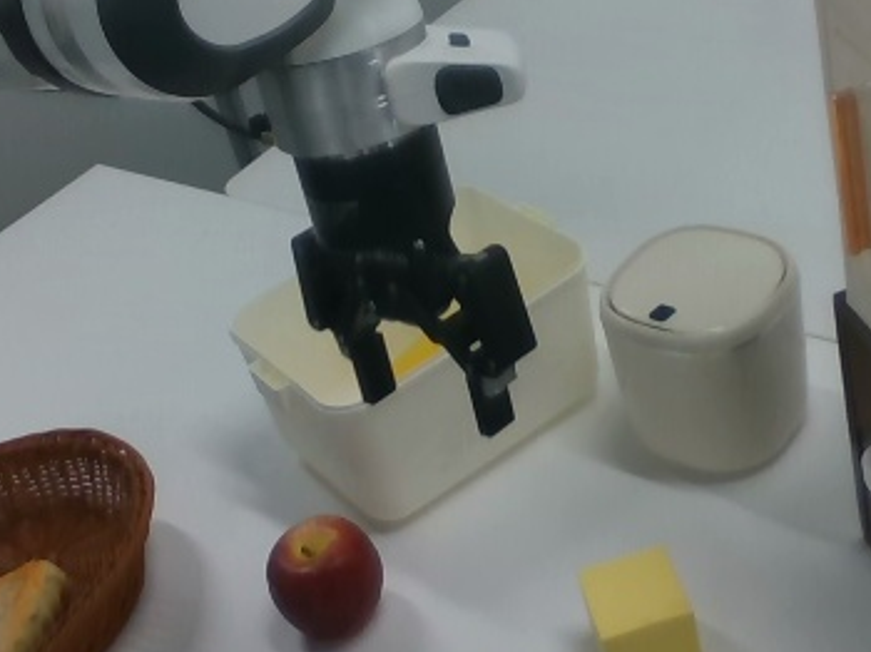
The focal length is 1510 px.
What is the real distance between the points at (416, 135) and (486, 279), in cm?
8.2
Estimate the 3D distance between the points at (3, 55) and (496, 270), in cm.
25.2
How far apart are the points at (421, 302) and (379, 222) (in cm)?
5.2
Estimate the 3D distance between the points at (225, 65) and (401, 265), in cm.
16.7
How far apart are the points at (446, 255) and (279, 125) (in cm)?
10.7
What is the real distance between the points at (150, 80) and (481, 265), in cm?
19.0
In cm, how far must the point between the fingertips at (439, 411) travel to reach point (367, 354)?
5.3
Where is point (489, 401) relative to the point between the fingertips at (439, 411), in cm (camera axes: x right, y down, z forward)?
2.7, -1.1, -4.7
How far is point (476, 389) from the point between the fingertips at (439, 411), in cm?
5.8
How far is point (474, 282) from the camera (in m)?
0.73
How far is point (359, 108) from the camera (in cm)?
70.9
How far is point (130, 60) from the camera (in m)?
0.62
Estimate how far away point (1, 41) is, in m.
0.69
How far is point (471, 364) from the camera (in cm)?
76.1
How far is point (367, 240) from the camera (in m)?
0.74
